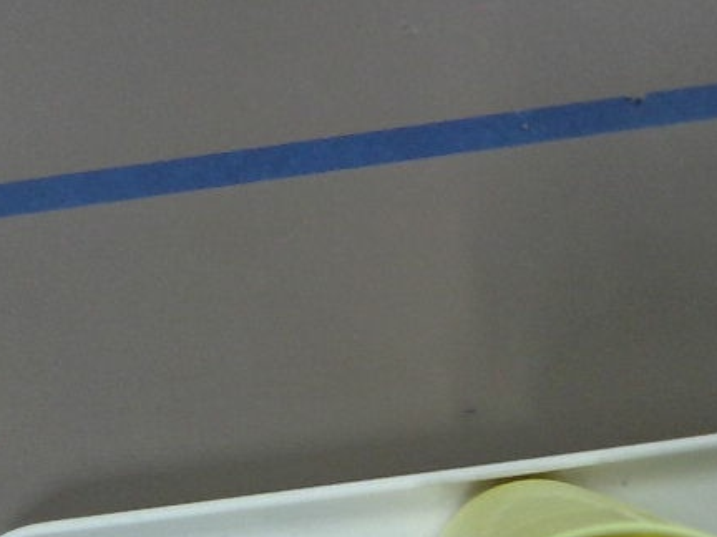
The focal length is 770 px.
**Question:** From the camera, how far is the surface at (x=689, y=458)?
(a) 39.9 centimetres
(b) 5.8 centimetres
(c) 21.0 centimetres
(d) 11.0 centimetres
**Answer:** c

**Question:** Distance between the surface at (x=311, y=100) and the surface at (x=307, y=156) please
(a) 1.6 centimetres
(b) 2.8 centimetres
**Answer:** a

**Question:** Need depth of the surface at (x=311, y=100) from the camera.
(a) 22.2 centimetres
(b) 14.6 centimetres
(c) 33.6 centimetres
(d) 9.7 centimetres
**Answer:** a

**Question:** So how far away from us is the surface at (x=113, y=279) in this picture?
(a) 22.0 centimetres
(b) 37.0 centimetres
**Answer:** a

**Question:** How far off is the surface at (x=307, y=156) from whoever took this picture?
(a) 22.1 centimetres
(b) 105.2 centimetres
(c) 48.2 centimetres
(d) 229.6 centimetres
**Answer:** a

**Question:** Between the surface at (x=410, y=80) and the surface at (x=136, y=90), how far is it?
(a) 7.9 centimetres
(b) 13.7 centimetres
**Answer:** a

